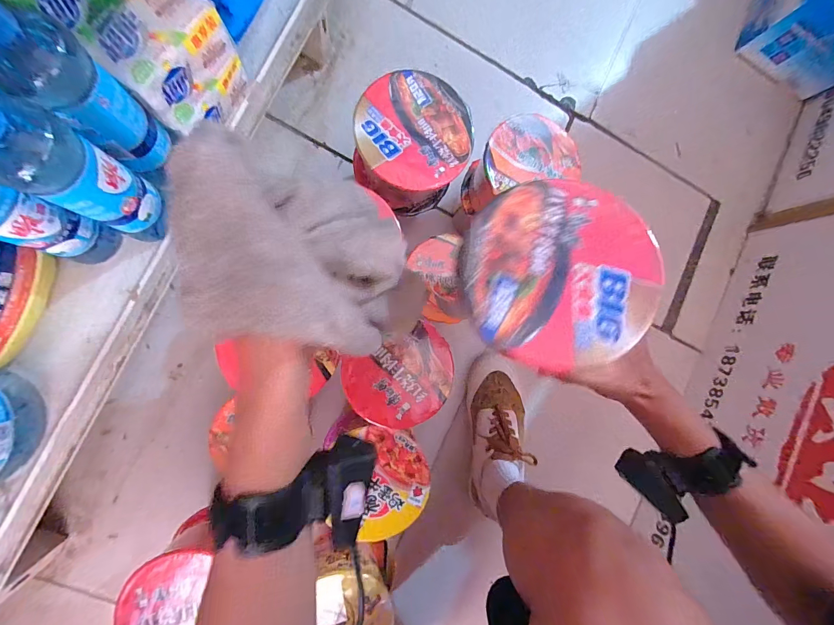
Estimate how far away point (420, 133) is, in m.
0.445
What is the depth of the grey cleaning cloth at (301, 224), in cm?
22.6
